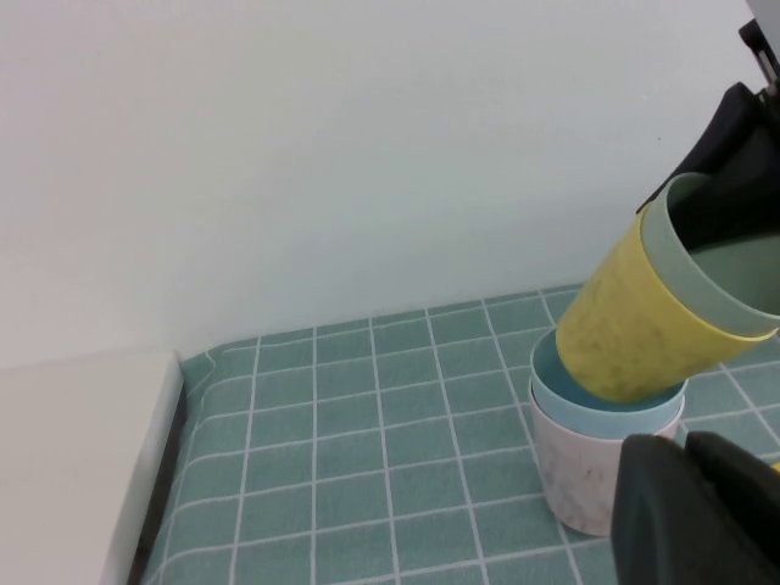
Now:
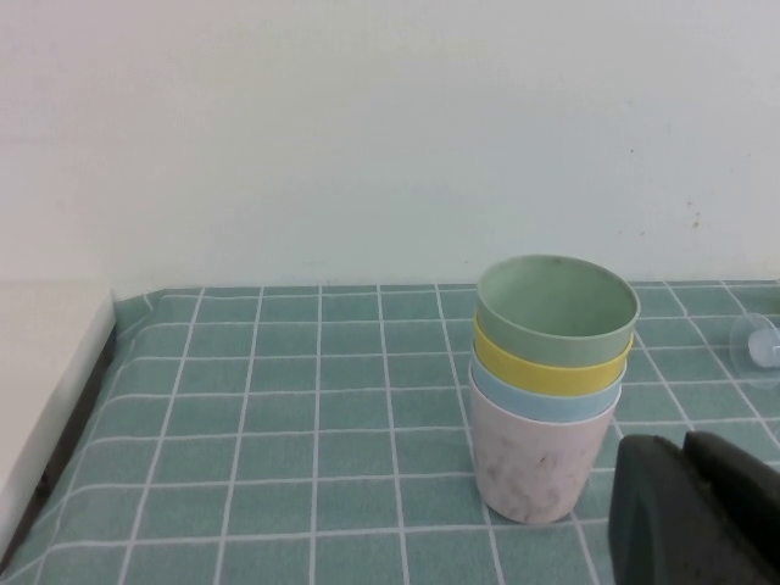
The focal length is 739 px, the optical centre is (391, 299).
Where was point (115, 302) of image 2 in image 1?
[180, 362]
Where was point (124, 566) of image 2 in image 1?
out of view
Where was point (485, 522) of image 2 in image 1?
[562, 541]
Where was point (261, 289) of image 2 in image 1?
[314, 330]
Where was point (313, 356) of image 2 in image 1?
[373, 392]
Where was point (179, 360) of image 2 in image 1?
[247, 413]
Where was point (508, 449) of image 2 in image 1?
[573, 472]
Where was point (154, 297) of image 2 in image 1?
[215, 353]
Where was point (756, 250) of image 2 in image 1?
out of view
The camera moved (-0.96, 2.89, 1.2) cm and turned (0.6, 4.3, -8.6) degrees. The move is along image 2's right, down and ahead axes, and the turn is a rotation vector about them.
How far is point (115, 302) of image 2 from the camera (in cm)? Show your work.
Same point in image 1: (180, 362)
Lens distortion: small
With the camera's turn undone = (180, 362) rotated by (-0.6, -4.3, 8.6) degrees = (111, 334)
Parallax in y = 334 - 302 = 32 px
Pixels from centre = 334 - 299 = 35 px
Depth = (focal length · move down - pixels from centre · move ahead) / parallax = (739 · 2.89 - 35 · 1.2) / 32 = (2135.71 - 42) / 32 = 2093.71 / 32 = 65.4 cm
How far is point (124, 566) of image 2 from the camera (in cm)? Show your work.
Same point in image 1: out of view, so can't triangulate
Estimated depth ≈ 40.0 cm
